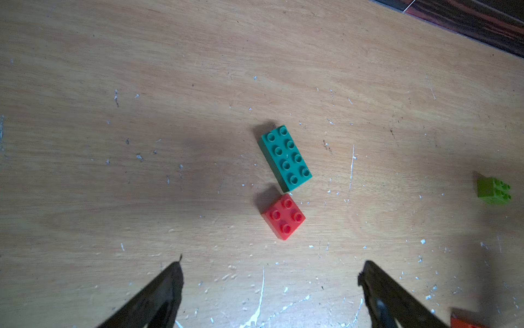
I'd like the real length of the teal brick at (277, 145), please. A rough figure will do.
6 cm.
